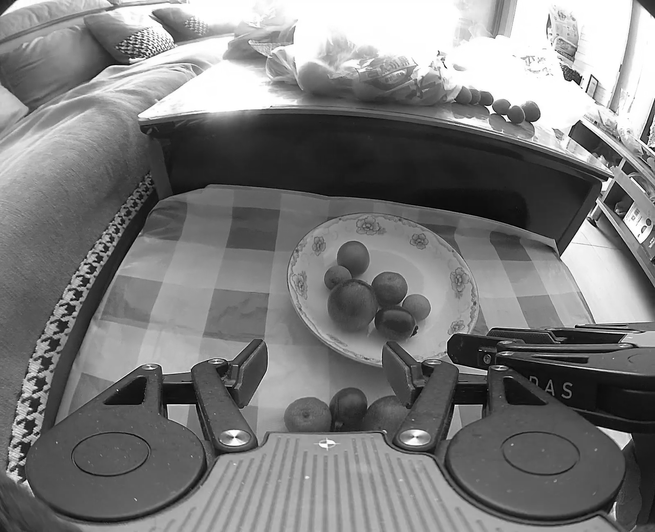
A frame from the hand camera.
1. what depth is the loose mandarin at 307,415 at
20.1 centimeters
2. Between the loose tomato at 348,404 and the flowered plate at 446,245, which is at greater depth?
the flowered plate
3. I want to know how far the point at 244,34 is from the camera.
50.9 centimeters
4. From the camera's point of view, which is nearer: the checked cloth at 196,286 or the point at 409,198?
the checked cloth at 196,286
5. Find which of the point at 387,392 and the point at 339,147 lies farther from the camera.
the point at 339,147
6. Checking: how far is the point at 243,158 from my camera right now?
30.9 centimeters
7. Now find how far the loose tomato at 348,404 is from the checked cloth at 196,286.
18.7 centimeters
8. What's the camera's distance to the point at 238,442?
5.9 centimeters
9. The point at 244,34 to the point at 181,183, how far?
46.9 centimeters
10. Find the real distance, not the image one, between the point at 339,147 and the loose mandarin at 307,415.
26.0 centimeters
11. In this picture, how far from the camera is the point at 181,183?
32.5 centimeters
